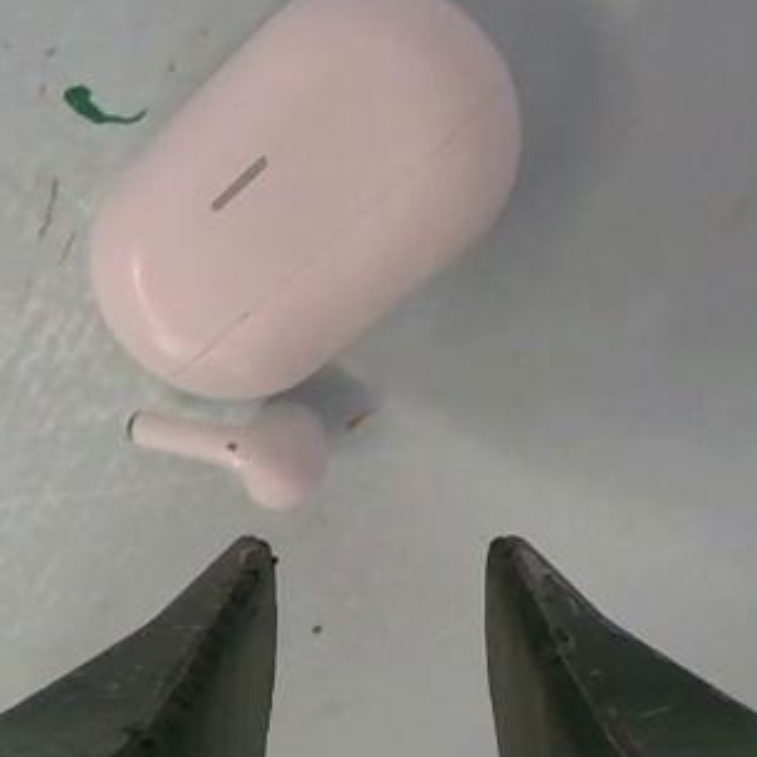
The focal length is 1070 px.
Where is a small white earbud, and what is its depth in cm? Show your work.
Pixel: (273, 451)
Endpoints: (169, 455), (327, 455)
Size in the image = 327 - 169 = 158 px
True size ≈ 2.7 cm
Distance from the camera = focal length · true size / size in the image = 1070 · 2.7 / 158 = 18.3 cm
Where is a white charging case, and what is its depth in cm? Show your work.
Pixel: (322, 179)
Endpoints: (139, 362), (477, 24)
Size in the image = √((477 - 139)² + (362 - 24)²) = 478 px
True size ≈ 6.6 cm
Distance from the camera = focal length · true size / size in the image = 1070 · 6.6 / 478 = 14.8 cm
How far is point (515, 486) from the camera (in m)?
0.179
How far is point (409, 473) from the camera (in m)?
0.180
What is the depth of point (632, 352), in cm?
16.6
